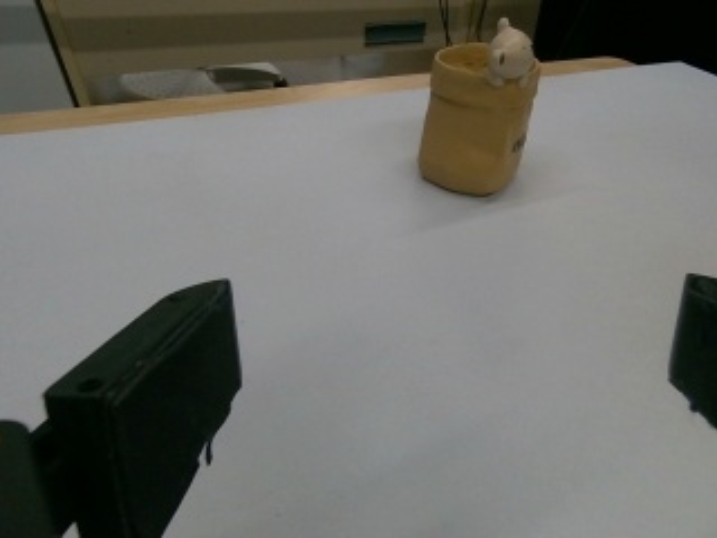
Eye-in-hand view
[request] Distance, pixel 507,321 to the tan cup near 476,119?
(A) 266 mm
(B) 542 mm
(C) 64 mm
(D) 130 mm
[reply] (D) 130 mm
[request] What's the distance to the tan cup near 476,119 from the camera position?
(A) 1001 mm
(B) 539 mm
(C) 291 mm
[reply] (C) 291 mm
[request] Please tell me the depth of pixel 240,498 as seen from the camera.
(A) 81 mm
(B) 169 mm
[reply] (B) 169 mm
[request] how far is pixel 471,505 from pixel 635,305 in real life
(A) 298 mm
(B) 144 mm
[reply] (B) 144 mm
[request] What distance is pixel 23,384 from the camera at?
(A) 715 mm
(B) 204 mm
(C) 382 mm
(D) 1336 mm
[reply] (B) 204 mm
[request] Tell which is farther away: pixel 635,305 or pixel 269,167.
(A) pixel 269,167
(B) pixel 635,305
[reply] (A) pixel 269,167
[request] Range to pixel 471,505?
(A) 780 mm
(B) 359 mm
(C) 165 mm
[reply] (C) 165 mm
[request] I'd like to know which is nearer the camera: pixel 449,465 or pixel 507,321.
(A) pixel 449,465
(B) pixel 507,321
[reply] (A) pixel 449,465
